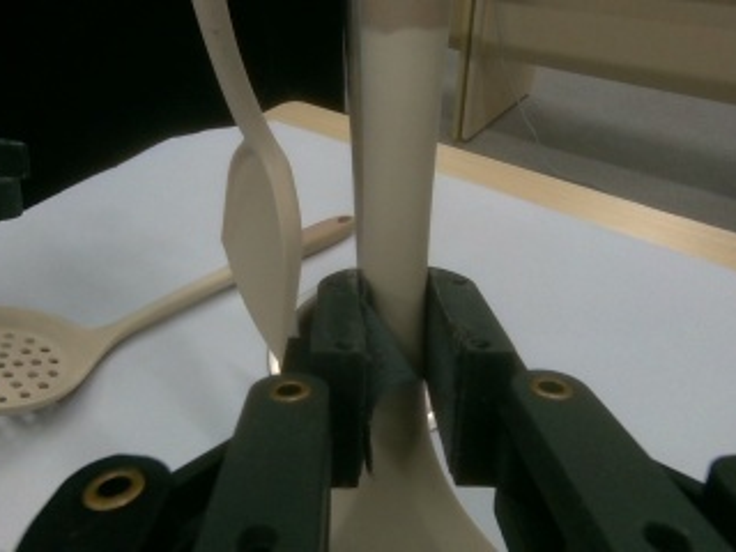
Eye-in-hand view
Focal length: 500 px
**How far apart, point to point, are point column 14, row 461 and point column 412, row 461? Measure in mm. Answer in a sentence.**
In the real scene, point column 14, row 461 and point column 412, row 461 are separated by 289 mm, point to point.

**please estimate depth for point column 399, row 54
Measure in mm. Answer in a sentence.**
In this image, the depth of point column 399, row 54 is roughly 77 mm.

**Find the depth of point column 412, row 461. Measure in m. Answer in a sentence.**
Looking through the camera, point column 412, row 461 is about 0.106 m away.

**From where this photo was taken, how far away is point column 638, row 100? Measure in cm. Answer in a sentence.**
The distance between the lens and point column 638, row 100 is 201.6 cm.

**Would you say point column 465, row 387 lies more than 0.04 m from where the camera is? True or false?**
true

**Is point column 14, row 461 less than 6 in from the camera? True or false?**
false

